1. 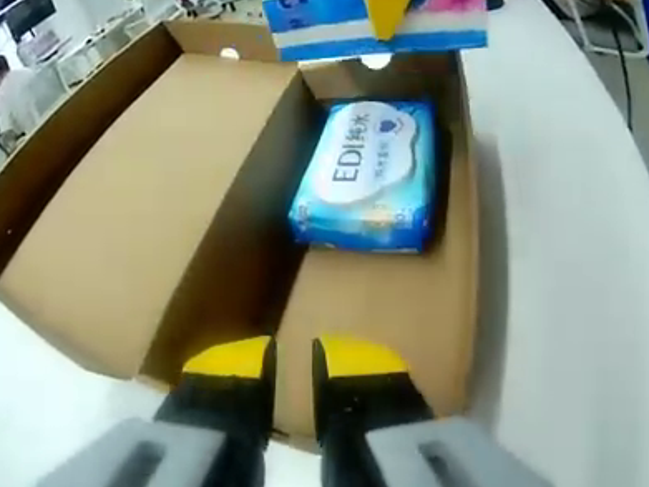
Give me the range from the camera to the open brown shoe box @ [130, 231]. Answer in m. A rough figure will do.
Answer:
Approx. 0.20 m
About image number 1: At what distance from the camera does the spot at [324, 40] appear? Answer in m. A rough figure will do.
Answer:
Approx. 0.18 m
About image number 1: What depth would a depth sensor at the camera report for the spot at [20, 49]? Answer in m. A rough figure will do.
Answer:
Approx. 1.97 m
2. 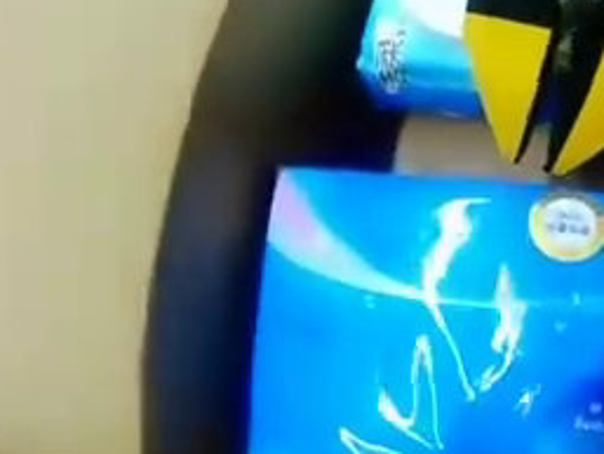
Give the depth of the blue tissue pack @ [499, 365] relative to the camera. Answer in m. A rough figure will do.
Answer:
Approx. 0.11 m
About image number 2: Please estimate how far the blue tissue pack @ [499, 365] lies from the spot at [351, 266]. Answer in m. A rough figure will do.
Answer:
Approx. 0.05 m
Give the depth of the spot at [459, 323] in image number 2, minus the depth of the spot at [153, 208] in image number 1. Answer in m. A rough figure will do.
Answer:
-0.10 m
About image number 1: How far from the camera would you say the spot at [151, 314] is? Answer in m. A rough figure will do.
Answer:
Approx. 0.18 m
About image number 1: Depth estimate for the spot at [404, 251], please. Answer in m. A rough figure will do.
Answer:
Approx. 0.26 m
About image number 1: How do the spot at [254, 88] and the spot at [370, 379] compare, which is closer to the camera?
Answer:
The spot at [370, 379]
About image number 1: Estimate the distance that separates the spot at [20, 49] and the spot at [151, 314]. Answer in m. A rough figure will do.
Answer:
Approx. 3.77 m
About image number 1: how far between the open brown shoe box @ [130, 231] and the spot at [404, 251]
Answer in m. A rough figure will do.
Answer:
Approx. 0.19 m
